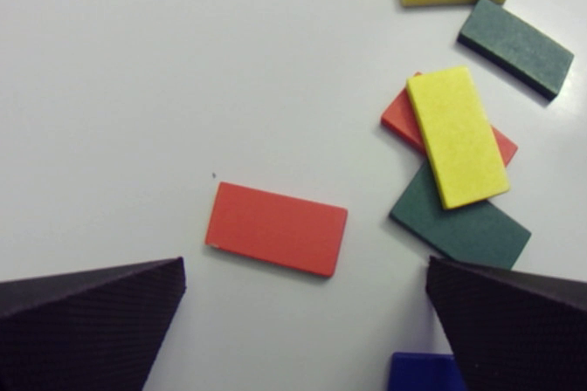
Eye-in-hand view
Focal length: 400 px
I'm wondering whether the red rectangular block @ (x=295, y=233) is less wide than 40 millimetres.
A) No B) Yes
B

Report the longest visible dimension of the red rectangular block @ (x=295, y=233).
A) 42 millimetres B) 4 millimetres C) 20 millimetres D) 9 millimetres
A

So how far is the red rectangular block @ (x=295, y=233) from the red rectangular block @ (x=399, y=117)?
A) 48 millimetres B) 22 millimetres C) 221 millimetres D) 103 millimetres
A

